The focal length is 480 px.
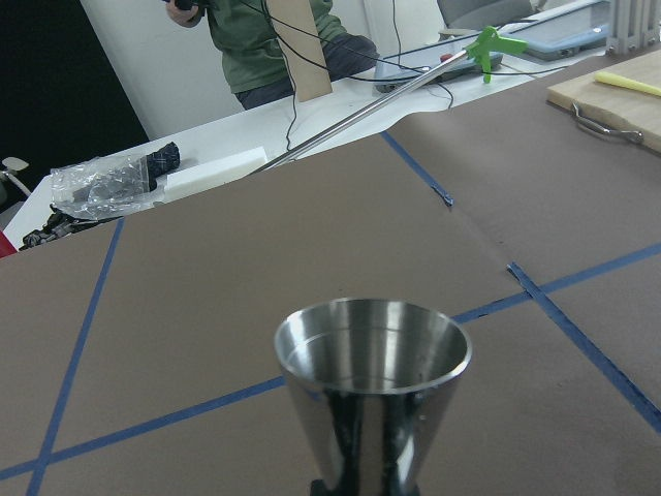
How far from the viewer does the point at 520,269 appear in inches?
15.83

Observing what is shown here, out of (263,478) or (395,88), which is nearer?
(263,478)

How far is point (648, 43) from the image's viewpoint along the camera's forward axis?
0.693 meters

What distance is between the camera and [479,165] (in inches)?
21.91

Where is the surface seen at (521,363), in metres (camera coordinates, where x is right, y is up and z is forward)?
(0.130, -0.077, 0.328)

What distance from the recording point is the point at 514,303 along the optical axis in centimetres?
37.3

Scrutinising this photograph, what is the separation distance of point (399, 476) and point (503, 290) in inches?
10.81

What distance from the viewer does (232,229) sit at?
58.2cm

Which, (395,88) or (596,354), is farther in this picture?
(395,88)

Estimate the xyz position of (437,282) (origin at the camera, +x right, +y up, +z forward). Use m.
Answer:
(0.092, -0.028, 0.415)

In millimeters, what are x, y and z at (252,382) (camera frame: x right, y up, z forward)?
(-61, -103, 375)

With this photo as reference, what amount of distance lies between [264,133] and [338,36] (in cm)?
55.5

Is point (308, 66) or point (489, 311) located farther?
point (308, 66)

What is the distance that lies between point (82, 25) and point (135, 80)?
304 mm

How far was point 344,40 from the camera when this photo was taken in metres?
1.471

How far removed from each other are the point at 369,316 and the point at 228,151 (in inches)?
38.53

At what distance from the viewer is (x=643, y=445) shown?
0.264m

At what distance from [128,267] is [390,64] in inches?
35.51

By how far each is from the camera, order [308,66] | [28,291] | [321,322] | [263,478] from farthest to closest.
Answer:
[308,66] > [28,291] > [263,478] > [321,322]

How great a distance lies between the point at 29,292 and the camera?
0.583 metres

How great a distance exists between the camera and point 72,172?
0.924 m

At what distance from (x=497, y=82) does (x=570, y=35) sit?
0.211 m

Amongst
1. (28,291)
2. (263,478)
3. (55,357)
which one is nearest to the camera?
(263,478)
